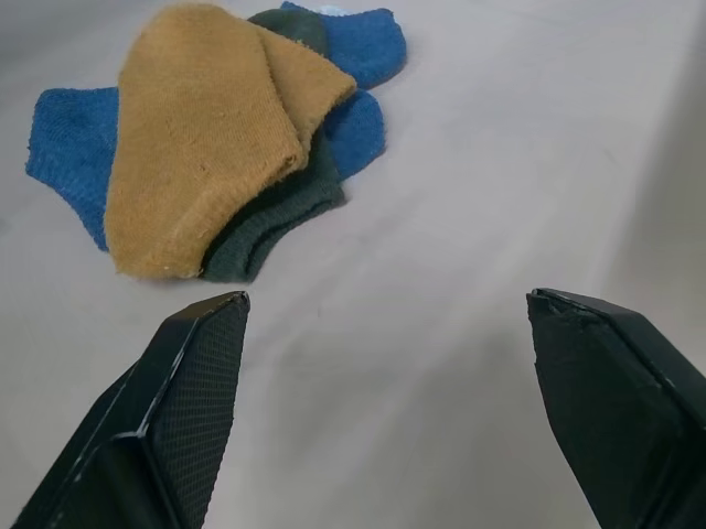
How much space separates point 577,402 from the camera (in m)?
0.08

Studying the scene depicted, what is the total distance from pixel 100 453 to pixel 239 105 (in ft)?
0.48

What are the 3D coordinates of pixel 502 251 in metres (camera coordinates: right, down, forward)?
(0.059, -0.005, 0.165)

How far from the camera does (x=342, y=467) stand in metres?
0.12

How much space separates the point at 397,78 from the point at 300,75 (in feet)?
0.23

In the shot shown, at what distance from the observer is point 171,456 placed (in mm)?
62

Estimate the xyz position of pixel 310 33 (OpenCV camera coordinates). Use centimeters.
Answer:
(-1.9, -11.8, 22.0)

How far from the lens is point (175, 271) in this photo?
155mm

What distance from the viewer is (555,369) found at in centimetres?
8.5

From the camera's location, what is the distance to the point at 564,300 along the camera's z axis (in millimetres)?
87

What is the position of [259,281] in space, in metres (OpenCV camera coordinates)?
(-0.034, 0.007, 0.168)

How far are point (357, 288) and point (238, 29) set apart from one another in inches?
5.47

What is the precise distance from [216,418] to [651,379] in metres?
0.07

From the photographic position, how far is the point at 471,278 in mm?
159

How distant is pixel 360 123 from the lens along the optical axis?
19.3 cm

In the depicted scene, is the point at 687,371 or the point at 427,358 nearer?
the point at 687,371

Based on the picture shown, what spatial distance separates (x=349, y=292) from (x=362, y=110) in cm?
8.7

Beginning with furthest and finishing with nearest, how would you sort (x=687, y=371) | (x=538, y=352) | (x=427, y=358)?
(x=427, y=358) > (x=538, y=352) > (x=687, y=371)

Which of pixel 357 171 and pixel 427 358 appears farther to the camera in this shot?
pixel 357 171

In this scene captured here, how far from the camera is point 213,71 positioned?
184mm

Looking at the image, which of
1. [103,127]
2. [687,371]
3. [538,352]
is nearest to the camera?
[687,371]

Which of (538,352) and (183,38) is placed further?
(183,38)

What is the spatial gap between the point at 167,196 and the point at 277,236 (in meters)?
0.04
